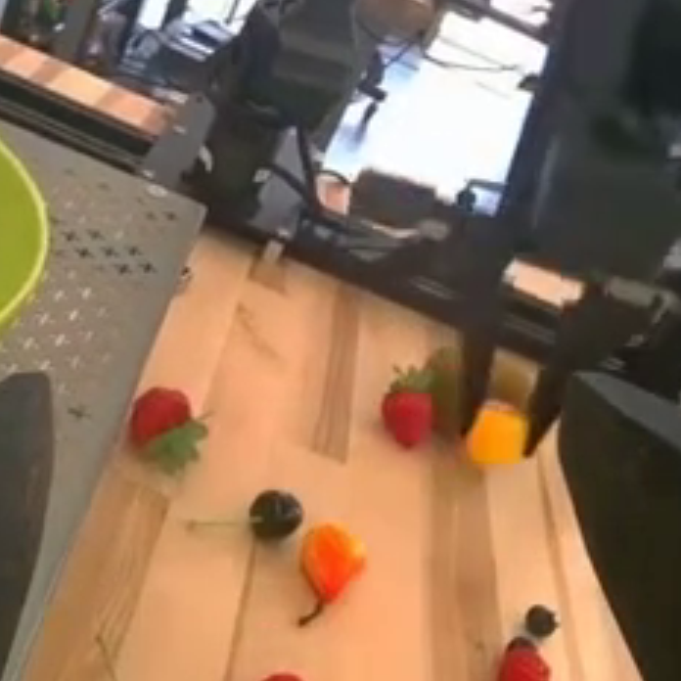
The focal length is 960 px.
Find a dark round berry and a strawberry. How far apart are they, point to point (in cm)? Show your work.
Dark round berry: pixel (541, 623), depth ~ 46.7 cm
Strawberry: pixel (412, 391), depth ~ 57.9 cm
Difference in the image plane ~ 10.8 cm
Depth difference = 57.9 - 46.7 = 11.2 cm
Distance = sqrt(difference in the image plane**2 + depth difference**2) = sqrt(10.8**2 + 11.2**2) = 15.6 cm
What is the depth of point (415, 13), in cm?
194.3
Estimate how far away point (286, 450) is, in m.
0.523
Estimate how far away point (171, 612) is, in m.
0.400
